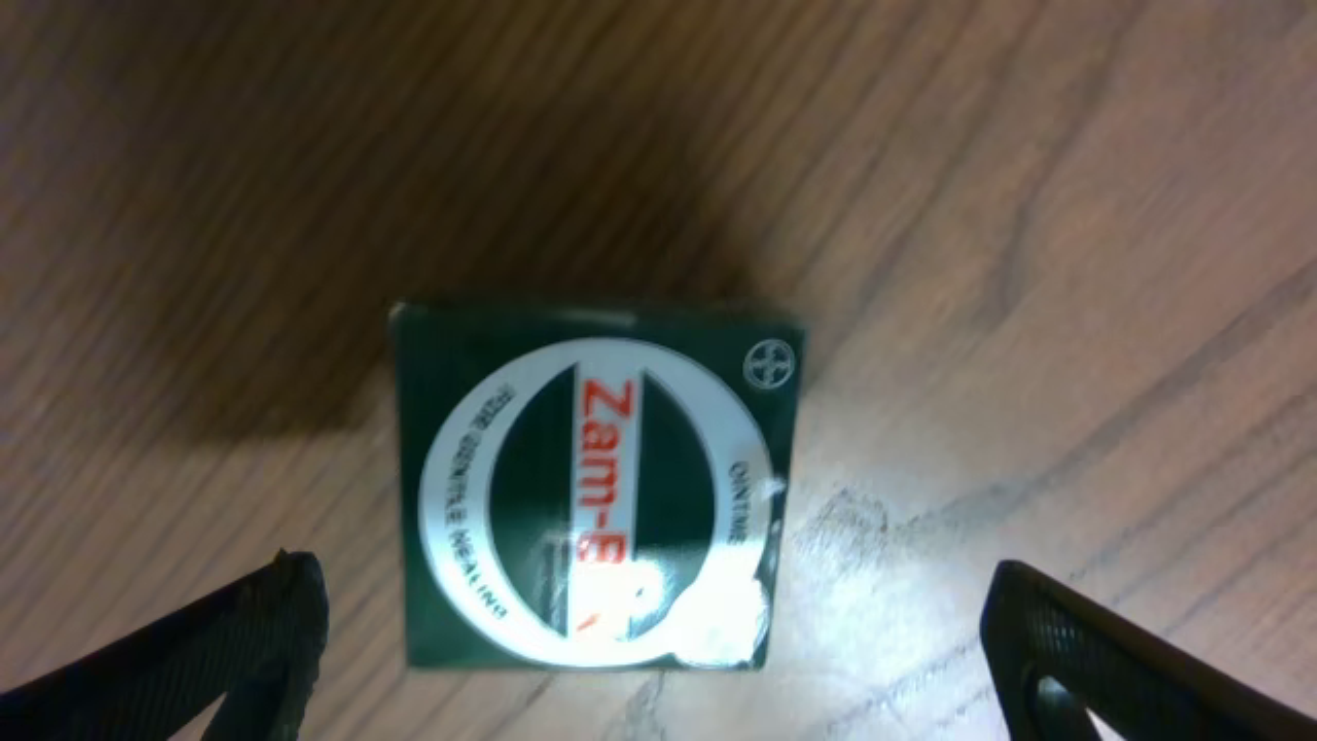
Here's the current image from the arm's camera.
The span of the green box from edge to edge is 6.1 centimeters.
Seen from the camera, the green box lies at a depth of 10.3 centimeters.
